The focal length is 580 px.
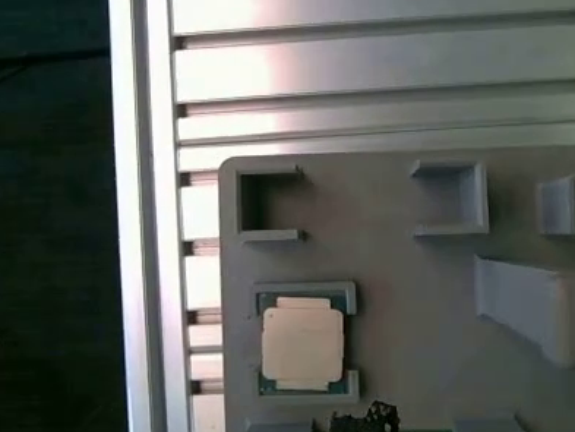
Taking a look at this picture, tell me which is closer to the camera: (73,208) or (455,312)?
(455,312)

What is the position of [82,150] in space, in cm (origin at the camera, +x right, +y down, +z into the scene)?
(-42.1, -13.6, 121.8)

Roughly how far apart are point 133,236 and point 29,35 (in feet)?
3.566

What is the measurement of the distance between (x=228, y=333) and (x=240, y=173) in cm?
9.5

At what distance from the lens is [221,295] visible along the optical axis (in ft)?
1.084

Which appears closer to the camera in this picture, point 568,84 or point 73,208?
point 568,84

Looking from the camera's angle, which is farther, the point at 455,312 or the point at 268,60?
the point at 268,60

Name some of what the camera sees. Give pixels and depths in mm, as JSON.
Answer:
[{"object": "grey fixture", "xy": [439, 324], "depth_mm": 318}, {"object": "cpu", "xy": [300, 344], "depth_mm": 309}]

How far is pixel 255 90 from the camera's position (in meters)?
0.338

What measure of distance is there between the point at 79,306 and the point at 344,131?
1014 millimetres

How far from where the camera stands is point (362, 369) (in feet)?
1.055

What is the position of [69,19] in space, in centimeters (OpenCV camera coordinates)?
(-45.7, -41.2, 123.7)

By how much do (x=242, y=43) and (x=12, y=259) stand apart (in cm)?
105.8

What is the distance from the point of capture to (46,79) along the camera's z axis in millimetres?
1232

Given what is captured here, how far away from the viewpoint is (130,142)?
0.343 m

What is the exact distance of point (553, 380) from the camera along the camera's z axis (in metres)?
0.312

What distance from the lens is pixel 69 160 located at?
1.221 m

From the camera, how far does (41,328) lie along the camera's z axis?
1.215 meters
